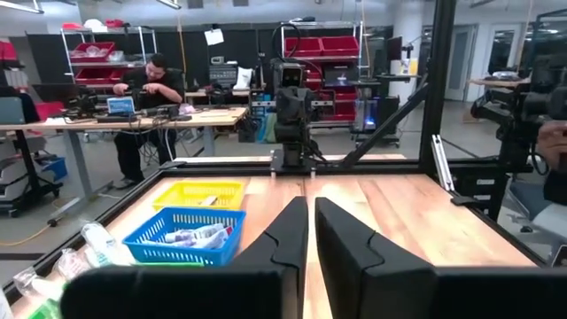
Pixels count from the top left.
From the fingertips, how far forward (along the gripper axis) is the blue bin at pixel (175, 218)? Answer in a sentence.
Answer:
The fingertips would draw even with the blue bin at pixel (175, 218) after a forward move of 341 millimetres.
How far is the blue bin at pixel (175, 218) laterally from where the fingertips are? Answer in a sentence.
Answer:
The left-right offset of the blue bin at pixel (175, 218) with respect to the end effector is 205 millimetres to the left.
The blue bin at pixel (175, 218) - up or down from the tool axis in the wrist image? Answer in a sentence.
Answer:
Pointing the TCP at the blue bin at pixel (175, 218) means moving it in the image down.
